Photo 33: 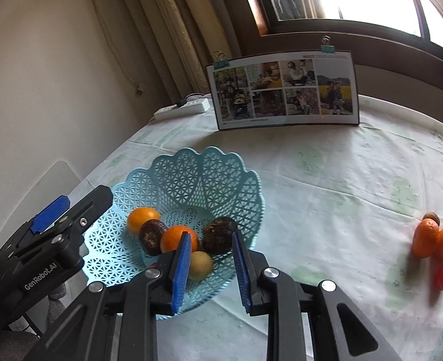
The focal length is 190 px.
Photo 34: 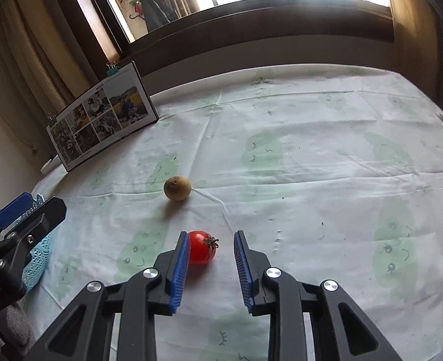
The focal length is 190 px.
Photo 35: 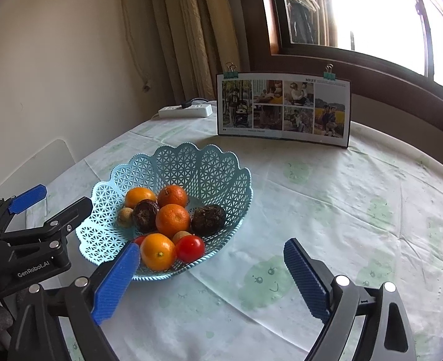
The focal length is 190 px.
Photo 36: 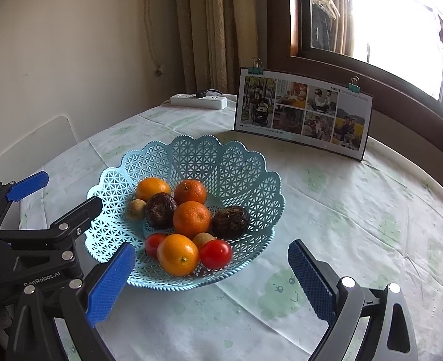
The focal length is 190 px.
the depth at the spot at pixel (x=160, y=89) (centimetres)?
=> 84.2cm, roughly.
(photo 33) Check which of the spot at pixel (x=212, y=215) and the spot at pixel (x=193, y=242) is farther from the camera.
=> The spot at pixel (x=212, y=215) is farther.
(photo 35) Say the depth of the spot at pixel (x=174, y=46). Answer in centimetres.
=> Its depth is about 74.0cm.
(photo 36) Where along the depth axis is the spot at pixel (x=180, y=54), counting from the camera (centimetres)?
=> I'd estimate 81.3cm.
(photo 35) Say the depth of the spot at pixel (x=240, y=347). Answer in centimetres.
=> About 11.7cm.
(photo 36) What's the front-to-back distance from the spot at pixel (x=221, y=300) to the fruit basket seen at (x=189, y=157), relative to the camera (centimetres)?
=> It's 12.5cm farther away.
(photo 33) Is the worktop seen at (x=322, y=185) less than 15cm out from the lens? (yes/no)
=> No.
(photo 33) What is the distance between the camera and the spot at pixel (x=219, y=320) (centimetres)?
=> It's about 14.1cm away.
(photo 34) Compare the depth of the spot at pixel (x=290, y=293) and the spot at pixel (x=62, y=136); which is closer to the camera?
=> The spot at pixel (x=290, y=293) is in front.
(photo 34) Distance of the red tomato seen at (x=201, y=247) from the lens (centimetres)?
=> Its depth is about 13.0cm.
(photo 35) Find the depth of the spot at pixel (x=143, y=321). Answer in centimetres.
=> The camera is 14.0cm from the spot at pixel (x=143, y=321).
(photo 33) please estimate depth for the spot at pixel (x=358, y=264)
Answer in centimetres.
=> Maybe 13.6cm.
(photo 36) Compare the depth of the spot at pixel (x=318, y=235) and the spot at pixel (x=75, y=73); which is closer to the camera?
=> the spot at pixel (x=318, y=235)
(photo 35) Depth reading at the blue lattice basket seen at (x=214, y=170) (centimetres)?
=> Around 27.3cm.
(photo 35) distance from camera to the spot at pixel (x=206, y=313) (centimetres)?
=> 14.8cm or so.
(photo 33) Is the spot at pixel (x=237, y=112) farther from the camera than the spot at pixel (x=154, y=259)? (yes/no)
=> Yes.
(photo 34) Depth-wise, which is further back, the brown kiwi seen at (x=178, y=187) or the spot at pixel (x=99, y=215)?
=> Farther: the spot at pixel (x=99, y=215)
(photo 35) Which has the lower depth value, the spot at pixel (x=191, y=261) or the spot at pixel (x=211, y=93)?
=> The spot at pixel (x=191, y=261), it seems.
